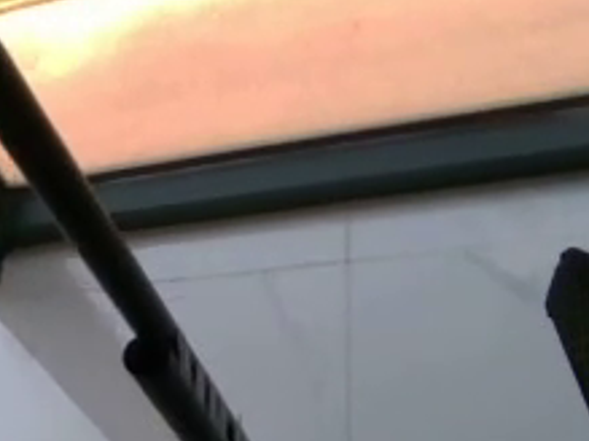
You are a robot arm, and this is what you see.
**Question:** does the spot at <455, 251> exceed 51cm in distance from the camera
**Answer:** yes

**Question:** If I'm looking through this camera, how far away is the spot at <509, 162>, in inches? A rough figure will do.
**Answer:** 45in.

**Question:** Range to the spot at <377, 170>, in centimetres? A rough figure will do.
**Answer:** About 115cm from the camera.

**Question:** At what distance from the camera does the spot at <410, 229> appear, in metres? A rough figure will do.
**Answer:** 1.11m.

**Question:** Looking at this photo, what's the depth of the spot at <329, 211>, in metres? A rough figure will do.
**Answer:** About 1.15m from the camera.

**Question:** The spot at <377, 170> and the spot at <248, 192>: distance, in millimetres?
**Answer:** Estimated: 166mm.

